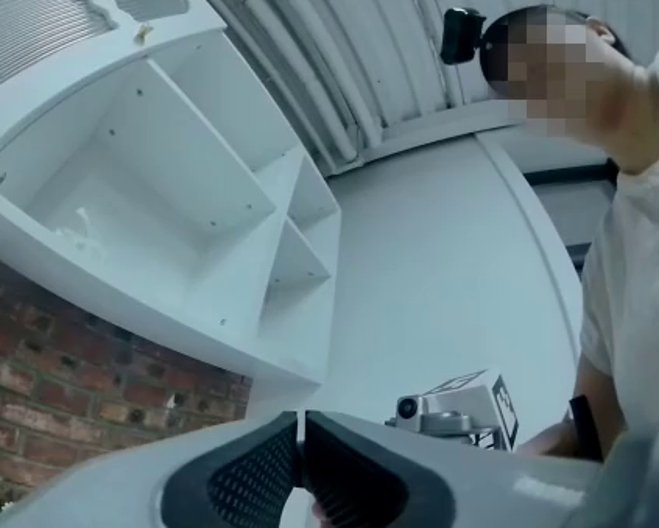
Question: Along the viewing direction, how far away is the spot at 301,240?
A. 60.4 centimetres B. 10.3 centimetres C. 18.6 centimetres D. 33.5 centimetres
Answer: A

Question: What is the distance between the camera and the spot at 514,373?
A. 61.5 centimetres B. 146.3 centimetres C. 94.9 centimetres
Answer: A

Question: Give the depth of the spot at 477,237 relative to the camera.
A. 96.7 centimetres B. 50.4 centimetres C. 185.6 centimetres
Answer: A

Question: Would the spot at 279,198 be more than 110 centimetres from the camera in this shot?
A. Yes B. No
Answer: B

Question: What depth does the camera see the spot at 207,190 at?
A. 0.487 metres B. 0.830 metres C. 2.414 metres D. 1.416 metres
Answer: A

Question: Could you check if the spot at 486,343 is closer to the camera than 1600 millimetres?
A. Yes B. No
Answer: A

